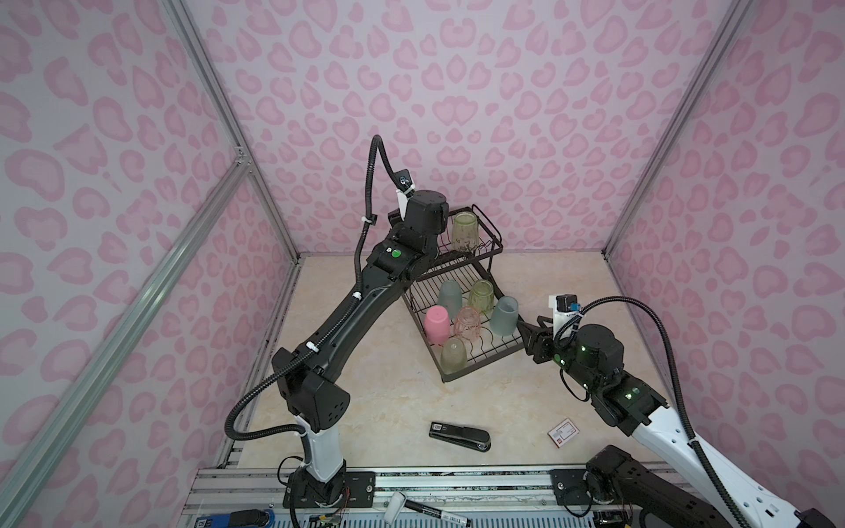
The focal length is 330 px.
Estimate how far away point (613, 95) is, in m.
0.86
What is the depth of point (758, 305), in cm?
70.9
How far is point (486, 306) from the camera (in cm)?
100.1
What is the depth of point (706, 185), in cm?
83.5
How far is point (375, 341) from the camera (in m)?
0.99
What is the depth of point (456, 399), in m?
0.89
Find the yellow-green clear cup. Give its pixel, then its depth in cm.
(480, 295), 96.8 cm
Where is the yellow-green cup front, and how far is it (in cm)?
(453, 351), 85.3 cm
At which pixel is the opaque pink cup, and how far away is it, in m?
(436, 319), 0.895 m
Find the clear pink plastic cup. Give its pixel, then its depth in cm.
(466, 320), 97.0 cm
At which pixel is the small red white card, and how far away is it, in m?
(565, 430), 0.822 m
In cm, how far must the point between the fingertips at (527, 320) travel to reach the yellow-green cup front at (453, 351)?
21.3
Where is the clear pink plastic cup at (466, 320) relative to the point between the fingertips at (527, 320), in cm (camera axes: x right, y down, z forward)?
-11.8, 2.8, 21.9
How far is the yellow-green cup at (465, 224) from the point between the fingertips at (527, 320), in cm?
32.0
